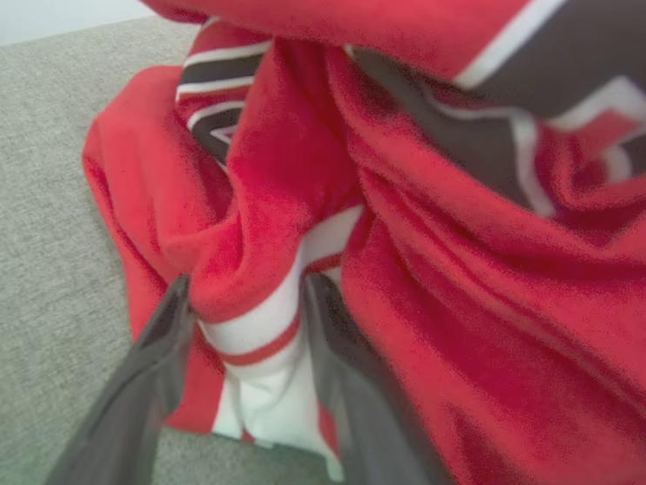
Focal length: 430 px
Which one is more distant from the lens: the surface at x=53, y=139 or the surface at x=44, y=248? The surface at x=53, y=139
How distant is the surface at x=53, y=139 from the surface at x=21, y=387? Measure in inches. 3.9 in
How far does the camera sit from the surface at x=21, y=387? Measure in inches. 3.5 in
How long would a straight line from the surface at x=68, y=206 to the surface at x=44, y=248 be? Measure in inches. 0.8 in
